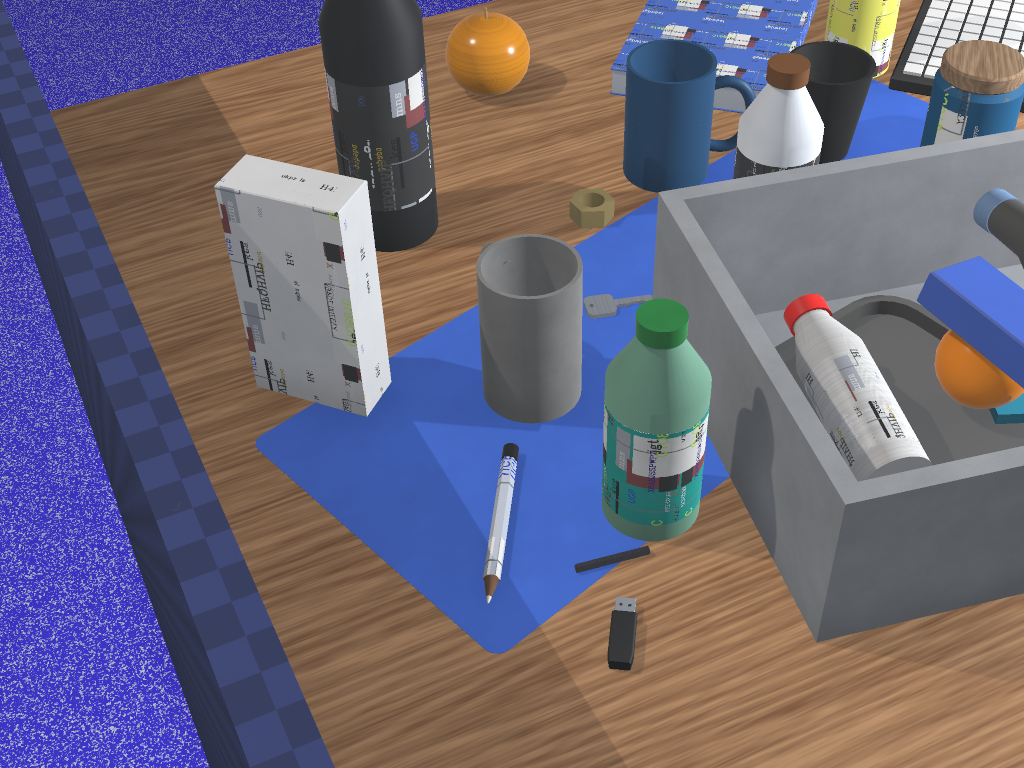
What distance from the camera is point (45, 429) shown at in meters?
1.869

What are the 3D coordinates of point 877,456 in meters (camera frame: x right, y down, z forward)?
(0.221, 0.044, 0.805)

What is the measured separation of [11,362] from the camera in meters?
1.977

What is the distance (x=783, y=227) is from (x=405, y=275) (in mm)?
297

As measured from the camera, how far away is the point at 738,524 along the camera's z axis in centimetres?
85.0

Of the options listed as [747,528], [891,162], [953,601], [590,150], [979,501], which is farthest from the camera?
[590,150]

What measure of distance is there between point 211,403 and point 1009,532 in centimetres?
53.7

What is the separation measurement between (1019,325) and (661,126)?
36.3 cm

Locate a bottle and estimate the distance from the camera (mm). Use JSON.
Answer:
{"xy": [851, 394], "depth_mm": 834}

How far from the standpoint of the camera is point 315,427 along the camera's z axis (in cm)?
92.6

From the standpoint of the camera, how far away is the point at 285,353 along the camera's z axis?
92.1 cm

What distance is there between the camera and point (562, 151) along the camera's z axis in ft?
3.855

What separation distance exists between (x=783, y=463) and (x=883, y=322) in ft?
0.827

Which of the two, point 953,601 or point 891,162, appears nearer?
point 953,601

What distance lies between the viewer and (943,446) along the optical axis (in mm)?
887

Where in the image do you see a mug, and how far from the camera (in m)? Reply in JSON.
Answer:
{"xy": [530, 327], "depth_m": 0.864}

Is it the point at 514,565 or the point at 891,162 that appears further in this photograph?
the point at 891,162

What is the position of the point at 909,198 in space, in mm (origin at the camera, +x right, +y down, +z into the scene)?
(286, -134, 959)

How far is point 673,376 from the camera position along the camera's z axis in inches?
30.01
